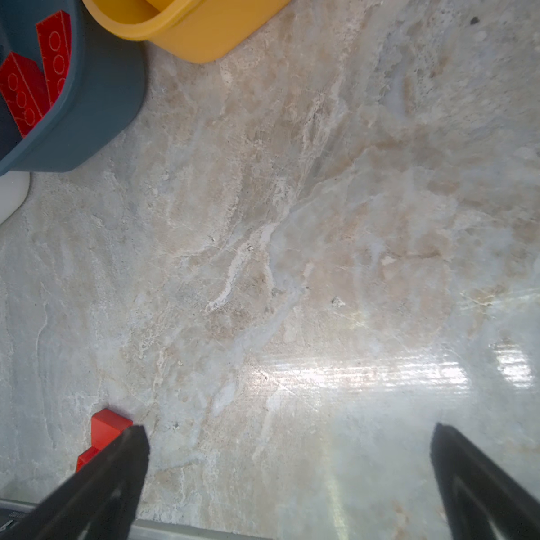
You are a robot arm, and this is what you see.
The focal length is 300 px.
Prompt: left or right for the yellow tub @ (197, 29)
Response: The yellow tub @ (197, 29)? left.

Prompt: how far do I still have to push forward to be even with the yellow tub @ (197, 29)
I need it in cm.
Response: 14.9 cm from the fingertips.

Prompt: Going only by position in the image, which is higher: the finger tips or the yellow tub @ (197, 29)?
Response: The yellow tub @ (197, 29) is higher in the image.

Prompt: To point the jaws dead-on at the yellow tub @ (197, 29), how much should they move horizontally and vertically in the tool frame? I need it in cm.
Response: Move the gripper 5.0 cm left and 12.5 cm up.

